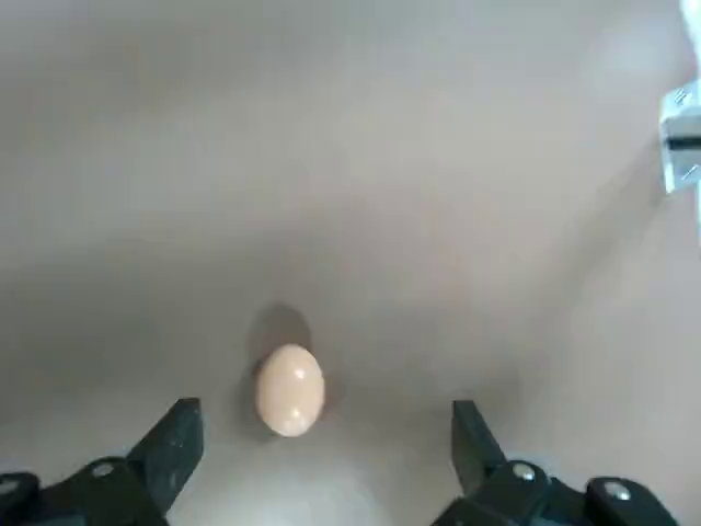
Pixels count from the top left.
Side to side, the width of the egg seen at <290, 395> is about 1.6 in.
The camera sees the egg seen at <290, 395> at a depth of 9.8 in.
